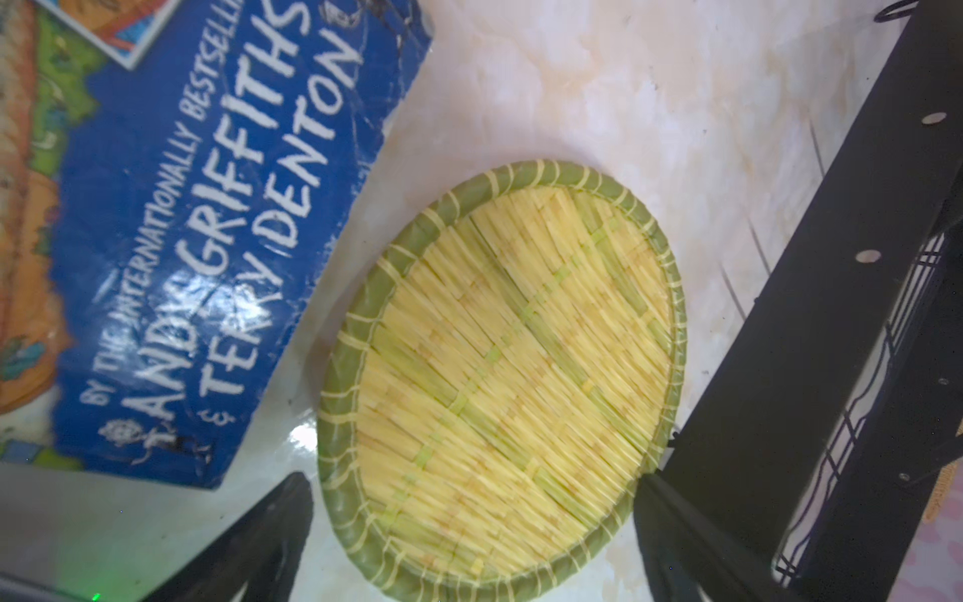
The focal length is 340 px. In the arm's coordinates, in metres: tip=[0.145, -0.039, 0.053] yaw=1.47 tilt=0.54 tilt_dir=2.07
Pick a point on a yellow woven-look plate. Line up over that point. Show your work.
Yellow woven-look plate: pixel (503, 379)
Going straight down, the gripper lands at: (421, 430)
Error right in the image: about 0.038 m
Error up in the image: about 0.010 m
Image right, in the arm's axes = (cos(yaw), sin(yaw)) = (cos(1.47), sin(1.47)) = (0.101, 0.995)
Image up, in the arm's axes = (-sin(yaw), cos(yaw)) = (-0.995, 0.101)
Move = error right * image right + error up * image up = 0.038 * (0.101, 0.995) + 0.010 * (-0.995, 0.101) = (-0.006, 0.039) m
Target = tip + move = (0.145, -0.039) + (-0.006, 0.039) = (0.139, 0.000) m
Length of the move = sqrt((-0.006)^2 + 0.039^2) = 0.039 m
Lined up to begin with (within 0.02 m)? 0.039 >= 0.02, so no
